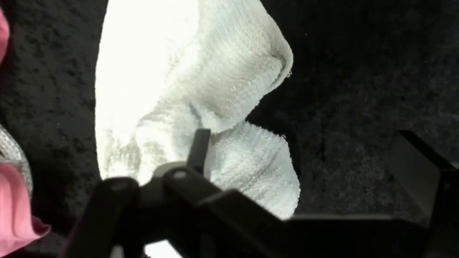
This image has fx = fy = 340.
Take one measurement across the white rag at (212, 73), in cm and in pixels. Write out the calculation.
Actual size ≈ 14.0 cm
Endpoints: (96, 73), (289, 73)
Size in the image = 289 - 96 = 193 px
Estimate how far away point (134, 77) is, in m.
0.230
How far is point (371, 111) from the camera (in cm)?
26.0
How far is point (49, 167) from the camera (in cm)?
28.5
